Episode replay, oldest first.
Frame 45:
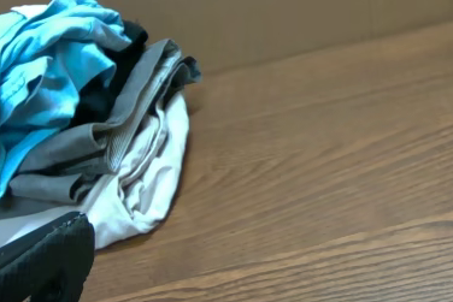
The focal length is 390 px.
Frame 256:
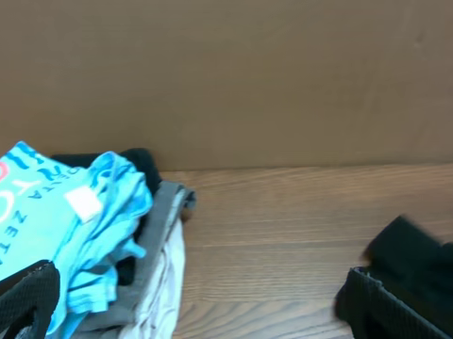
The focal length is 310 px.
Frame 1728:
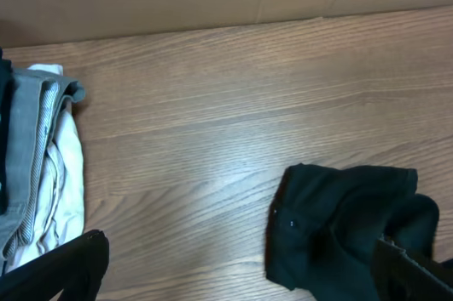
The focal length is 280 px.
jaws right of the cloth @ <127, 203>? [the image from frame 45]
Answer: yep
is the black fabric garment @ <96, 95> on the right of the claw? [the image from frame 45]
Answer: nope
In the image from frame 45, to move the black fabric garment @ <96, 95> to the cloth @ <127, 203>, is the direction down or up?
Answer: down
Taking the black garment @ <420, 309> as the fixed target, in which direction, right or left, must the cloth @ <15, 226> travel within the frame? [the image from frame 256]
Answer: right
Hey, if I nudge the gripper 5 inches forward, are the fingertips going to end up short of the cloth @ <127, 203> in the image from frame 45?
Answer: yep
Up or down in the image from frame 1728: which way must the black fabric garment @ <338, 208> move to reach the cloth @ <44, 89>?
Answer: up
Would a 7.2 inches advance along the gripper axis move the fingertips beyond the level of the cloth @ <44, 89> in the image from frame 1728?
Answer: nope
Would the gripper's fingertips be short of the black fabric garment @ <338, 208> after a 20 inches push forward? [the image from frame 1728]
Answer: nope
